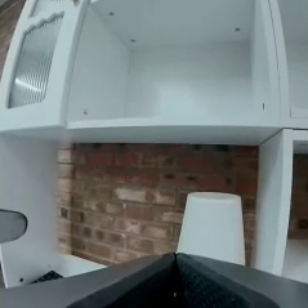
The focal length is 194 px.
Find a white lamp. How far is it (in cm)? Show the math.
Position in the image: (211, 223)
Edge pixels: (183, 219), (243, 230)
Span in the image = sqrt((243 - 183)^2 + (230 - 219)^2) = 61 px
Real span: about 12.1 cm
Depth = focal length * real span / span in the image = 194 * 12.1 / 61 = 38.5 cm
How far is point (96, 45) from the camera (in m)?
0.434
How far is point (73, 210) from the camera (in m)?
0.732
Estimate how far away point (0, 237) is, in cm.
13.3
